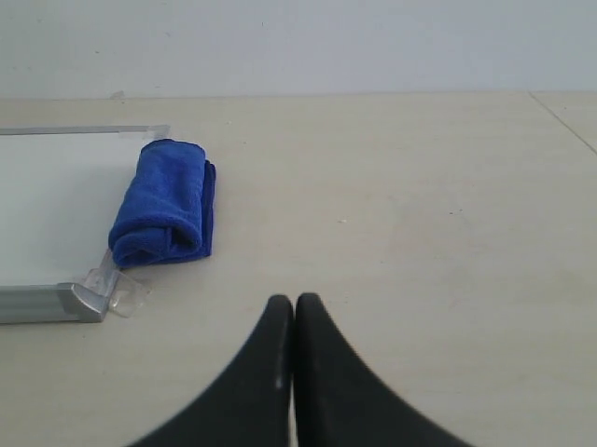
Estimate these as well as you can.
Q1. Jaw opening for the blue cloth at (164,219), in centimeters? Tell me briefly.
A1. The width across the blue cloth at (164,219) works out to 7.9 centimeters.

